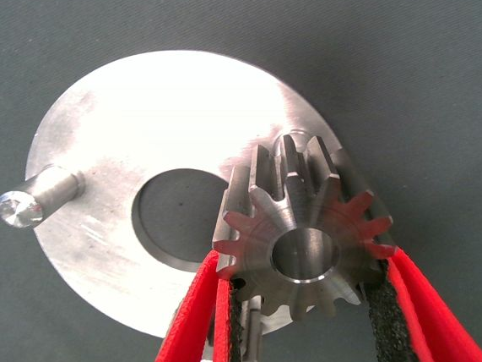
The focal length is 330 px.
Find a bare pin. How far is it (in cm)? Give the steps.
Pixel: (42, 199)
Endpoints: (29, 178), (52, 214)
Span in pixels = √((52 - 29)² + (214 - 178)²) = 43 px
Real span ≈ 1.5 cm
Depth = focal length · real span / span in pixels = 330 · 1.5 / 43 = 11.5 cm
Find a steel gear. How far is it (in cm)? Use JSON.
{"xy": [291, 206], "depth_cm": 7.0}
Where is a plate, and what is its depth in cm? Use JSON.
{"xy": [127, 123], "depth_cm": 12.2}
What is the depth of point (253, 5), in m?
0.113
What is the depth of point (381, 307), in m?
0.077
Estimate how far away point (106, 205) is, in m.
0.137
